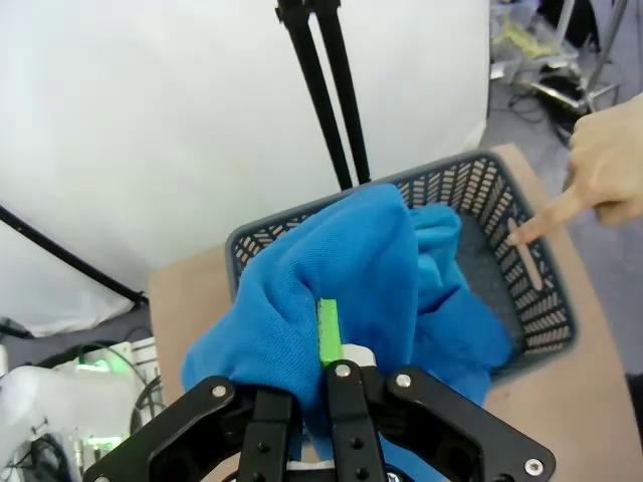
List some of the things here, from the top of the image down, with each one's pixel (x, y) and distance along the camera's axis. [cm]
- black tripod: [294, 14], 32.5 cm
- gray plastic basket: [524, 288], 36.3 cm

